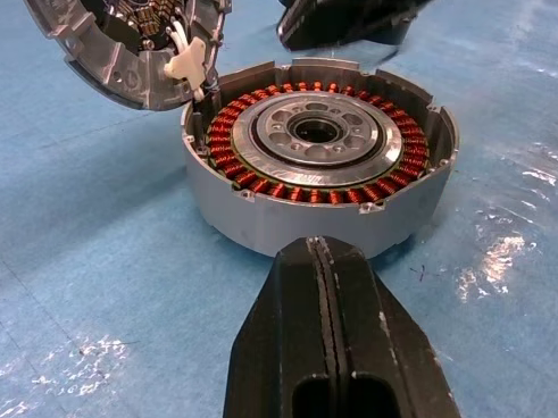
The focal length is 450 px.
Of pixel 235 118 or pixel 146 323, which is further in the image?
pixel 235 118

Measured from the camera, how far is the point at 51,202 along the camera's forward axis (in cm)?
16.7

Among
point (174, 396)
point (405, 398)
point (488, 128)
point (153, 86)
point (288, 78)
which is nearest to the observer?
point (405, 398)

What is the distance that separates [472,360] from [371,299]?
76 mm

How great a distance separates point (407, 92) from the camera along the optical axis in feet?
0.576

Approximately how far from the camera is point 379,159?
147 millimetres

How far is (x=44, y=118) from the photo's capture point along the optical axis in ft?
0.677

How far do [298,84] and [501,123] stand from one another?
0.109 meters

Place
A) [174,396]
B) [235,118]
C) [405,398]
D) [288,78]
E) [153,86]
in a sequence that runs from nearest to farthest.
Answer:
[405,398] → [174,396] → [153,86] → [235,118] → [288,78]

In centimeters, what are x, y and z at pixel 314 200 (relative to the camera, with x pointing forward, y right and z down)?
(13.4, 1.0, -0.2)

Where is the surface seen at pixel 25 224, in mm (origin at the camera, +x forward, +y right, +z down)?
(159, -91, 6)

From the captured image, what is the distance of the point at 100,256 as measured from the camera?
0.150 m

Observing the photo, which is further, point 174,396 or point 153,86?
point 153,86

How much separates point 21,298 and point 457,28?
0.307 meters

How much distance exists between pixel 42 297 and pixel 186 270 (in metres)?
0.045

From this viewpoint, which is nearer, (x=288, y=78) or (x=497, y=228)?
(x=497, y=228)

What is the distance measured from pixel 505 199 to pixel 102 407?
0.160m

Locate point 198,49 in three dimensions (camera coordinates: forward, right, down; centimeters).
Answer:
(16.1, -2.9, -5.8)

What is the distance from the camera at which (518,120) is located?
223mm

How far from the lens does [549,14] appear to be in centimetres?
33.7

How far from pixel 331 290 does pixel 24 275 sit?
11.3cm

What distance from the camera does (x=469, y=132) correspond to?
0.215 m

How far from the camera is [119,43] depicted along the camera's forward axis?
0.130m
